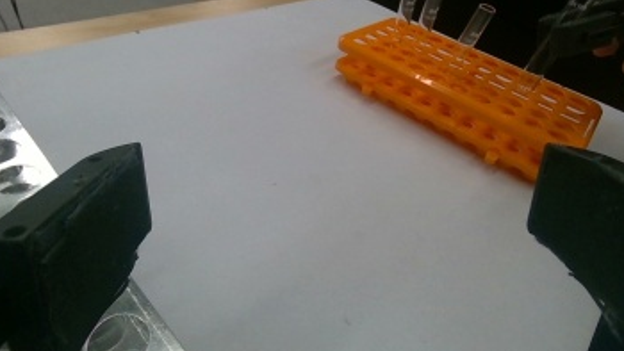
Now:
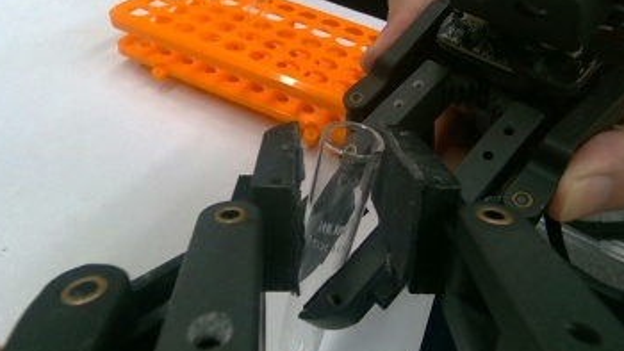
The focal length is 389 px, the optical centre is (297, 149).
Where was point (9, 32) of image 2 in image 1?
[253, 44]
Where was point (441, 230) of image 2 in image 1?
on the gripper
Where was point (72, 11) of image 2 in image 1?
[291, 35]
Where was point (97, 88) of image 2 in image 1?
[318, 92]
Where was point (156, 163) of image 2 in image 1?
[367, 152]
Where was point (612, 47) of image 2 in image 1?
out of view
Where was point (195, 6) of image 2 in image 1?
[399, 42]
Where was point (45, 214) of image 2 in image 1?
[297, 169]
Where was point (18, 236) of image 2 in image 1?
[282, 178]
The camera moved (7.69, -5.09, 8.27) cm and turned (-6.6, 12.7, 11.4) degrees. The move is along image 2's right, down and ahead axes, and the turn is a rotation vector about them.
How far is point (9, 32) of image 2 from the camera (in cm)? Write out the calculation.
In image 1: (253, 44)
Lens distortion: small
Without the rotation = (253, 44) rotated by (6.6, -12.7, -11.4) degrees = (132, 8)
Shift in x = 132 - 9 = 123 px
Pixels from centre = 132 - 297 = -165 px
Depth = (focal length × move right - pixels from centre × move ahead) / shift = (389 × 7.69 - (-165) × 8.27) / 123 = (2991.41 - (-1364.55)) / 123 = 4355.96 / 123 = 35.4 cm
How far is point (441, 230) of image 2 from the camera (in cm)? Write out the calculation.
In image 1: it moves with the camera, so can't triangulate
Depth by eye ≈ 7.5 cm
